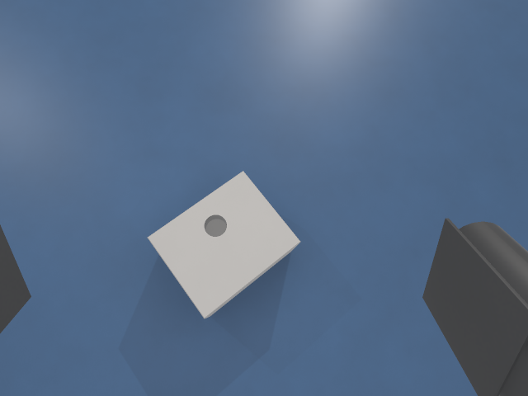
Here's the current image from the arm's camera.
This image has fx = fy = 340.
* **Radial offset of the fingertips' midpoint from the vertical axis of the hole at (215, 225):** 4 centimetres
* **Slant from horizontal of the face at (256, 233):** 0°
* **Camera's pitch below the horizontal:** 72°
